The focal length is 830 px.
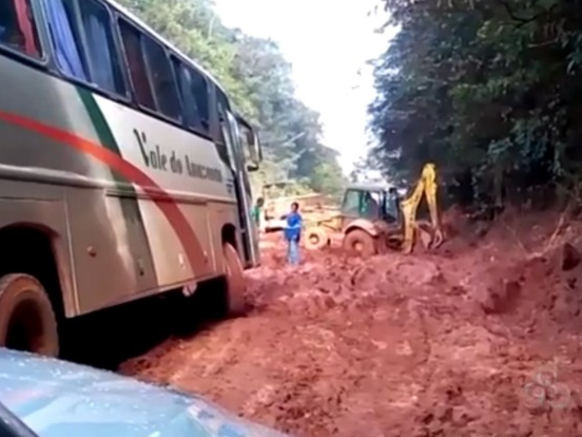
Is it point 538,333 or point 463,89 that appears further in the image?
point 463,89

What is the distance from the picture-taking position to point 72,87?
5.57m

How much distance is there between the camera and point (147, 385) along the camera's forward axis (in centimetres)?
222

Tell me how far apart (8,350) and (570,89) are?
946 cm

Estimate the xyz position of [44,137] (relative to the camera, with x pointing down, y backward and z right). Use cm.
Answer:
(-48, -500, -148)

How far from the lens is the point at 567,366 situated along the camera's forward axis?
7.45m

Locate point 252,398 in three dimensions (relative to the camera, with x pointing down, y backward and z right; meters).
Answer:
(1.29, -5.98, -0.28)

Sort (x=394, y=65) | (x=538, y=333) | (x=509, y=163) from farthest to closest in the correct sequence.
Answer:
(x=394, y=65)
(x=509, y=163)
(x=538, y=333)

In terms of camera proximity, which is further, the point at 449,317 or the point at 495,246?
the point at 495,246

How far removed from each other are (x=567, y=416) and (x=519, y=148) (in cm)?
1114

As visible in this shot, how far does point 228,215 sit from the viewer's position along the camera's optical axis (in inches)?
407

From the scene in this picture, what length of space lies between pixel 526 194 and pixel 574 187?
436 centimetres

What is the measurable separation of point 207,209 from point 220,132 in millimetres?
1635

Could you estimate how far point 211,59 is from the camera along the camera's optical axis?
38.0 meters

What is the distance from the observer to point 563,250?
1260 centimetres

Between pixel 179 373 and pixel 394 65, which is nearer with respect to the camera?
pixel 179 373

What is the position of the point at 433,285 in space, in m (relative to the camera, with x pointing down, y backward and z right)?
(1.17, -14.60, 2.50)

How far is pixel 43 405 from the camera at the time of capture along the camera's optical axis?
5.63 feet

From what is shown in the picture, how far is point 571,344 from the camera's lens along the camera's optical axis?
27.9 ft

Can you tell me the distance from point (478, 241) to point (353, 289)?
30.0 ft

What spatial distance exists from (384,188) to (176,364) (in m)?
19.8

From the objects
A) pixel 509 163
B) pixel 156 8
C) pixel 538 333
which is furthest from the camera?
pixel 156 8

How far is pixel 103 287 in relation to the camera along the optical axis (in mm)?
5639
